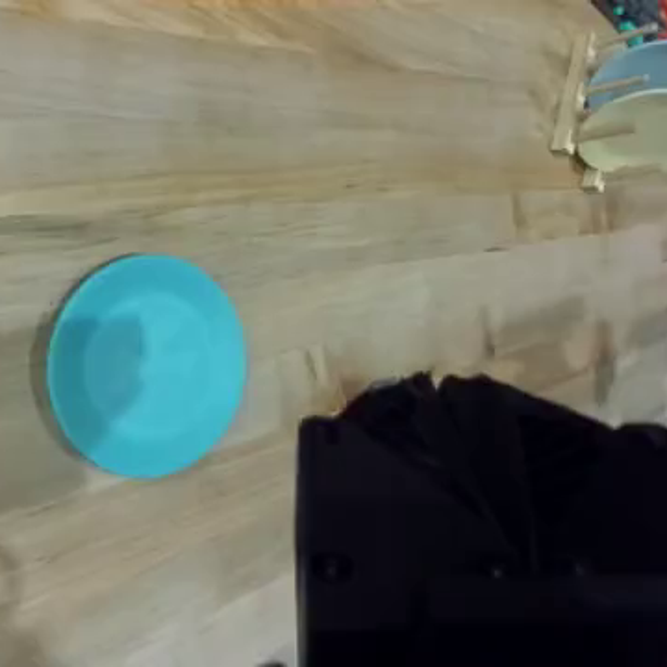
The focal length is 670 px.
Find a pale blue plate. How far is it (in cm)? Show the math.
Location: (145, 343)
Edges: (146, 256), (146, 477)
Size in pixels = 477 − 256 = 221 px
Physical size ≈ 11.3 cm
Distance from the camera = focal length × physical size ÷ size in pixels = 670 × 11.3 ÷ 221 = 34.3 cm
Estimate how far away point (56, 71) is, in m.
0.32
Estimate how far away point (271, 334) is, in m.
0.41
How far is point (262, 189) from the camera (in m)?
0.40
